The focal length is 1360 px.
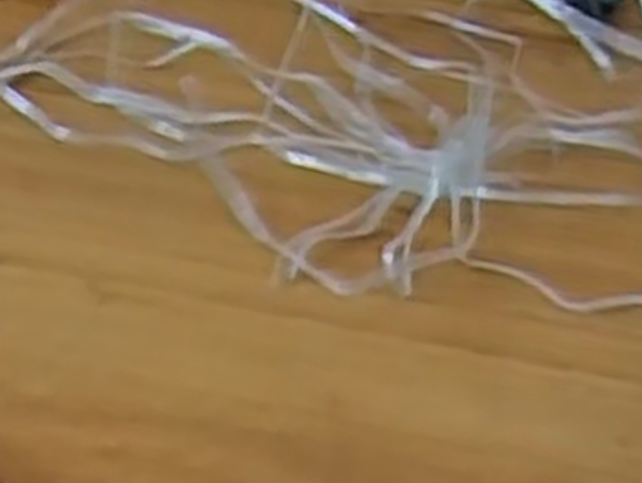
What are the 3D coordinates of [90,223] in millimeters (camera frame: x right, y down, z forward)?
(-77, -6, 454)

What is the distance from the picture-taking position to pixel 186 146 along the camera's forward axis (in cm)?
46.7

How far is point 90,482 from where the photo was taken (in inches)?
15.81

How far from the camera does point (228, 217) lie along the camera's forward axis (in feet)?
1.477

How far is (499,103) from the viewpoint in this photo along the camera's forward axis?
0.477 metres

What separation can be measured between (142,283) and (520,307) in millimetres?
122

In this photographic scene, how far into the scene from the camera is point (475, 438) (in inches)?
15.98

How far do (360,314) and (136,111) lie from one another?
4.47 inches

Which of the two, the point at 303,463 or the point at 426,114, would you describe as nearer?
the point at 303,463

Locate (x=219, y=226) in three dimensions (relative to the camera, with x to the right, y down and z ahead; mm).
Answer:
(-34, -5, 449)

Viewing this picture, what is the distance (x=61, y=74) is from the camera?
485 millimetres

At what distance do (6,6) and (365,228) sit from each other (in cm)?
17.3

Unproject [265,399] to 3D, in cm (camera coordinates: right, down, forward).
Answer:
(-1.7, 4.8, 41.4)

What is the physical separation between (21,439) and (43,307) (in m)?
0.047

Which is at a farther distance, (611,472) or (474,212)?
(474,212)

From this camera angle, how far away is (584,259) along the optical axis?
0.438m

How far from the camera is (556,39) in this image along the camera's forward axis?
49.3 cm

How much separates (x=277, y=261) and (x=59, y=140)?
0.309 ft

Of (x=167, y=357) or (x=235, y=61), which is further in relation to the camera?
(x=235, y=61)

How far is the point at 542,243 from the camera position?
0.440 m

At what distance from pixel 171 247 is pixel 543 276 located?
12.1 cm
